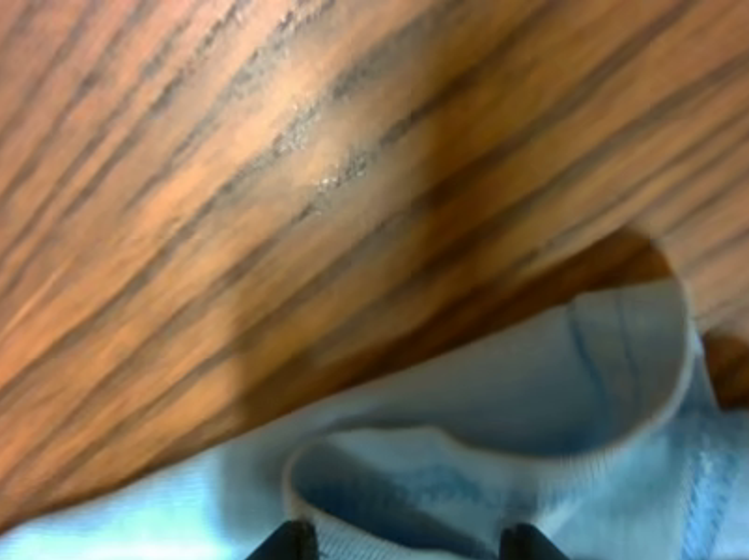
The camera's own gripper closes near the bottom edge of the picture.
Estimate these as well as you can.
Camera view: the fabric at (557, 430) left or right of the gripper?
right
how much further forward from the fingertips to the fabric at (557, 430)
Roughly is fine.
1 cm
